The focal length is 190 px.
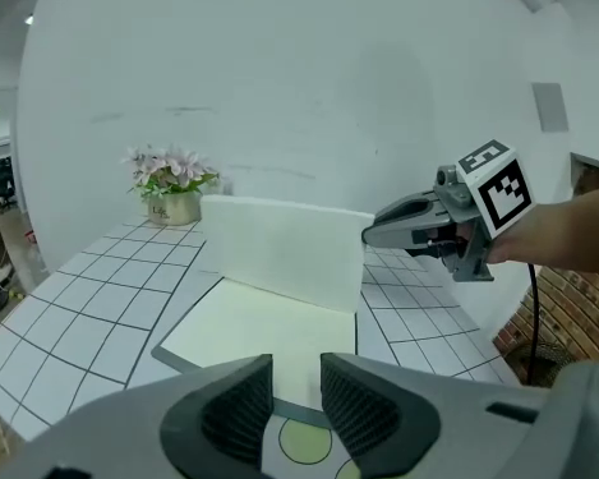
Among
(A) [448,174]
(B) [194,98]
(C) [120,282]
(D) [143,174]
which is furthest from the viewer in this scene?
(B) [194,98]

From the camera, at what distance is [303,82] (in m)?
0.459

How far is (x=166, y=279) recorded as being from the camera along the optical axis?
0.256 m

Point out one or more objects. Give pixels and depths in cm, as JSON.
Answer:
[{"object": "book", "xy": [256, 326], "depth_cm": 21.5}, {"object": "raised leaf", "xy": [281, 248], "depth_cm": 25.5}]

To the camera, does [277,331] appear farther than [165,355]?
Yes

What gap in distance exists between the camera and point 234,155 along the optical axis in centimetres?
52.5

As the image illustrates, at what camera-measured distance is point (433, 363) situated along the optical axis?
0.204 meters

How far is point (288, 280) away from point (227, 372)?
192mm

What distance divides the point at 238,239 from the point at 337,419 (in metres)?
0.238

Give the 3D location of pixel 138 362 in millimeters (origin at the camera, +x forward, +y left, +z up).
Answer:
(135, 164, -120)

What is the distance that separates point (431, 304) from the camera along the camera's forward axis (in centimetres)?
33.0

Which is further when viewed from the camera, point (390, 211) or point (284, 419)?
point (390, 211)

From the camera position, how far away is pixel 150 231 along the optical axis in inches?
14.70

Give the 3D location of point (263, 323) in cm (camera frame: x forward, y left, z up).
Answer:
(22.1, 4.4, -10.4)

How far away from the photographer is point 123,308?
0.185 metres

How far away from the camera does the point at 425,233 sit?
0.630 ft

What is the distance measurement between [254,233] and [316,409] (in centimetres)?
21.8
